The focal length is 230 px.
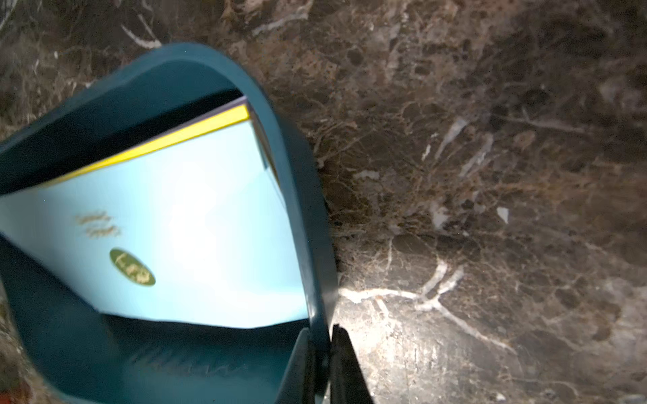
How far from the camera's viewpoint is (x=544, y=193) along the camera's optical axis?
0.11m

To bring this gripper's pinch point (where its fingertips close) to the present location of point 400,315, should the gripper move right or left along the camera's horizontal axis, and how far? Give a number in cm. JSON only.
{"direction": "right", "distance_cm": 5.0}

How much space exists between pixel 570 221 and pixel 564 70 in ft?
0.22

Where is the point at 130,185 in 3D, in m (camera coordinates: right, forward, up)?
(-0.099, 0.119, 0.011)

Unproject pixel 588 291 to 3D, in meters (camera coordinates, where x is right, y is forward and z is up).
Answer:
(0.132, 0.111, -0.038)

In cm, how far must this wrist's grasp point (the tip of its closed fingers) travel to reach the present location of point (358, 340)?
7.1

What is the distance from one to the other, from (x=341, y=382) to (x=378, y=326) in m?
0.09

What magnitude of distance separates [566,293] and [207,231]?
18.4 cm

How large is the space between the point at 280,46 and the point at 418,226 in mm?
143

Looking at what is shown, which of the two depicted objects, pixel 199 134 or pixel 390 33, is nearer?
pixel 199 134

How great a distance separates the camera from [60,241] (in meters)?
0.15

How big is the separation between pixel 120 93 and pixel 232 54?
87mm

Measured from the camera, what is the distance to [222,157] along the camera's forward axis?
3.84 inches

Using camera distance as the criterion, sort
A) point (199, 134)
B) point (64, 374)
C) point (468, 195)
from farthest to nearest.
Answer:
point (64, 374), point (468, 195), point (199, 134)

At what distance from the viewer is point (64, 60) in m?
0.23

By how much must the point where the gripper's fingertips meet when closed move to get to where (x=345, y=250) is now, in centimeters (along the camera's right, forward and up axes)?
(1.6, 5.5, 2.4)

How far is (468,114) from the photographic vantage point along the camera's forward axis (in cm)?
12.2

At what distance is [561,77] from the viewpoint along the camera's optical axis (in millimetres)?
108

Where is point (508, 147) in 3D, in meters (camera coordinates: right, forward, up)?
(0.097, 0.117, 0.029)

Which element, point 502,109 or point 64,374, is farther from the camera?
point 64,374

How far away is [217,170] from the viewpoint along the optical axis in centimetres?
10.1

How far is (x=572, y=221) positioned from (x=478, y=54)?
9.1 cm

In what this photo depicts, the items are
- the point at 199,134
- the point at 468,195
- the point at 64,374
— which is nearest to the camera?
the point at 199,134

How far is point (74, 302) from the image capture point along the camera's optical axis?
17.5 cm

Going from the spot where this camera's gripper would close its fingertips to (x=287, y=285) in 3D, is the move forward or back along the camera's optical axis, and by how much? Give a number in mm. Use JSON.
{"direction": "forward", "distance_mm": 20}

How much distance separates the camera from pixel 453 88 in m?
0.12

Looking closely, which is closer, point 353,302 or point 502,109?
point 502,109
